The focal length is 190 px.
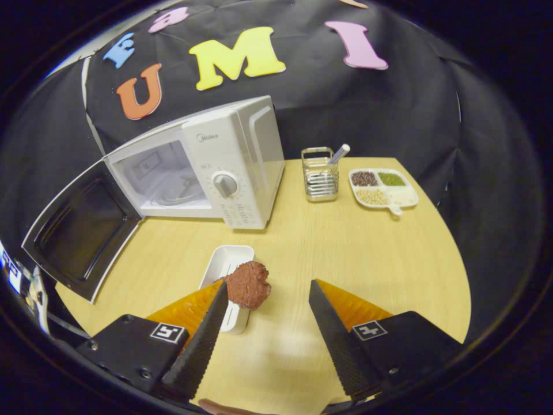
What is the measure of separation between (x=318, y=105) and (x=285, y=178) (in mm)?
345

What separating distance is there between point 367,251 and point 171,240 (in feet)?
1.362

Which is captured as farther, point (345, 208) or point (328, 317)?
point (345, 208)

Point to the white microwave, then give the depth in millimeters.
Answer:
(224, 167), 263 millimeters

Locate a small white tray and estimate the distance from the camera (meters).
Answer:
(226, 265), 0.291 meters

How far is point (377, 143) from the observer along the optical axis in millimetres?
604

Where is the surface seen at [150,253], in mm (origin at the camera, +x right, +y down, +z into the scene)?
(-296, 124, 345)

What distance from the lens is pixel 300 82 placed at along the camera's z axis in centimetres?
49.8

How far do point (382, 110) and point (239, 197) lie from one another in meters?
0.636

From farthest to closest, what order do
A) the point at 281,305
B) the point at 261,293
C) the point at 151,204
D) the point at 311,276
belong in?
1. the point at 151,204
2. the point at 311,276
3. the point at 281,305
4. the point at 261,293

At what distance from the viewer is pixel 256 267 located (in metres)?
0.203

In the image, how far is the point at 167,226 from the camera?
0.420 m

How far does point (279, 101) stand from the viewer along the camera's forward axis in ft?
1.843

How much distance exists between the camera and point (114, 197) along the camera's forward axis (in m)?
0.354

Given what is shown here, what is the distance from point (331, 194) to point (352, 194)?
6.2 cm

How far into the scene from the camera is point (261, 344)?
0.183 m

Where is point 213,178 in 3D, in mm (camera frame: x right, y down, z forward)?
(-101, -54, 279)

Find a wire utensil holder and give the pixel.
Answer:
(321, 176)

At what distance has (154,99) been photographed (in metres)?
0.529

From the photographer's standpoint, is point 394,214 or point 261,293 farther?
point 394,214
